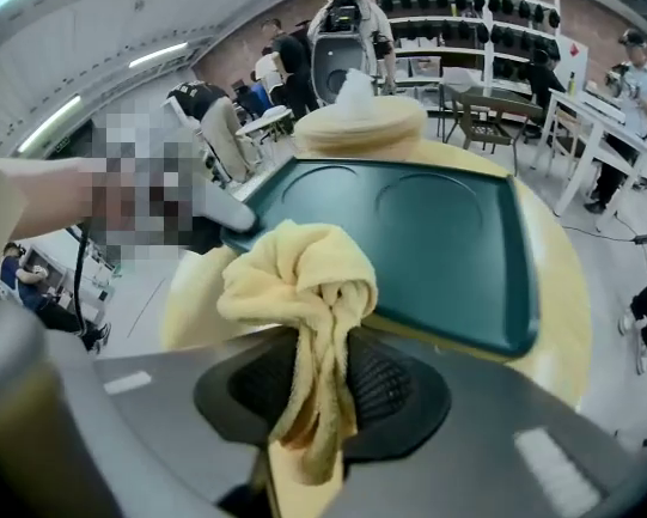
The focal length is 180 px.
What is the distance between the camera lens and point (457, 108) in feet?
3.43

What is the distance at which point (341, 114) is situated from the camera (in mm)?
233

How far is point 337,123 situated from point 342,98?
0.04 m

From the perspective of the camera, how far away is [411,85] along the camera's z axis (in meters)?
1.75

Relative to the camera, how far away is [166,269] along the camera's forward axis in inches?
60.62

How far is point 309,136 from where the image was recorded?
24.7 centimetres

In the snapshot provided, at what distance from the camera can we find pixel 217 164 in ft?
6.69

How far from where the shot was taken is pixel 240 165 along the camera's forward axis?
1.93 meters

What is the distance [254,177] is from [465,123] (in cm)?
234.6

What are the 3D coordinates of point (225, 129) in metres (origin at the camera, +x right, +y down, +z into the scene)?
(-1.064, -1.355, 1.491)

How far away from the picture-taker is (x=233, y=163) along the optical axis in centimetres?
185.3

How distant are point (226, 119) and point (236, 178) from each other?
0.77 metres

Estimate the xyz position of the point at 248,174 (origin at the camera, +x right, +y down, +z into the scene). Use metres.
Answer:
(-1.003, -1.103, 2.105)

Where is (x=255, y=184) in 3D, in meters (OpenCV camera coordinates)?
(-0.849, -0.903, 2.022)

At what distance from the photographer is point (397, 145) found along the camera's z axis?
238 mm

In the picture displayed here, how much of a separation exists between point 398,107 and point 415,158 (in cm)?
9.4

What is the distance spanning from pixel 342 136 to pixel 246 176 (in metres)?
2.33
